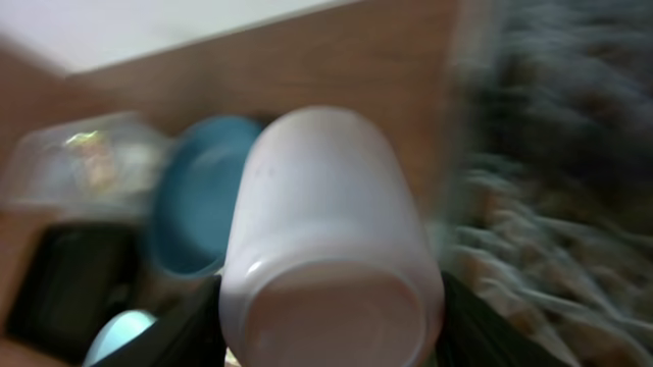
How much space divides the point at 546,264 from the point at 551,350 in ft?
0.187

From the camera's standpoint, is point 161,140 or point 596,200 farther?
point 161,140

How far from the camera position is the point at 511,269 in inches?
9.77

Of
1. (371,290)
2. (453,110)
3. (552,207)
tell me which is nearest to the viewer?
(371,290)

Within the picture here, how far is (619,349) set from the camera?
211 millimetres

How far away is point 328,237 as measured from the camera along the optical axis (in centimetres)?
7.6

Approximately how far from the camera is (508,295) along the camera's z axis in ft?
0.803

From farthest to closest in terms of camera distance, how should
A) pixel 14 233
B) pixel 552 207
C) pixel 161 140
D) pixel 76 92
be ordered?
pixel 76 92, pixel 14 233, pixel 161 140, pixel 552 207

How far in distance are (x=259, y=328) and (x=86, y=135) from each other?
59.0 cm

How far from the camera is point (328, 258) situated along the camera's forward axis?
0.074m

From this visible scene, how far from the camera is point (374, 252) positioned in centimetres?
7.6

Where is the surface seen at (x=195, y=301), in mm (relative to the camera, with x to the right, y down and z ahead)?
(-32, 29, 81)

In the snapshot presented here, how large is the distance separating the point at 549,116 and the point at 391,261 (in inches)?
10.70

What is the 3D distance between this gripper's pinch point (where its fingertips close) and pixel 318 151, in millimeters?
44

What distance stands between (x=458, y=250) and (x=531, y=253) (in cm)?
5.1

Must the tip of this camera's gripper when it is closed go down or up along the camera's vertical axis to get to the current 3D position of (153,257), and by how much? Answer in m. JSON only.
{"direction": "down", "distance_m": 0.057}

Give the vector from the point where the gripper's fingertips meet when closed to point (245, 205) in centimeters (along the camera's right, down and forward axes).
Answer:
(-2.2, -2.8, 0.1)

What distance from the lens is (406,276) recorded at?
0.077m

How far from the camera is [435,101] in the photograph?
342 millimetres

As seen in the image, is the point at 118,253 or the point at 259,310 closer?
the point at 259,310

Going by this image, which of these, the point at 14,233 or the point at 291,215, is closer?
the point at 291,215

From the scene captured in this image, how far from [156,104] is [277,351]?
0.635m

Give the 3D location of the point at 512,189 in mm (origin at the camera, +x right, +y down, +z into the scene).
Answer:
(155, 6, 269)

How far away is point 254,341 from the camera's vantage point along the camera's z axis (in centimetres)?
8.1

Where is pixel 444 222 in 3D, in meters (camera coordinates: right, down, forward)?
(0.108, 0.036, 0.294)

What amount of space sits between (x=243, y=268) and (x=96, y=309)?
541 mm

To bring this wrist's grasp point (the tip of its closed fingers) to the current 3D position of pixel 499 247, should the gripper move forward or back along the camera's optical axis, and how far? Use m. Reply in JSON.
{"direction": "forward", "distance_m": 0.164}
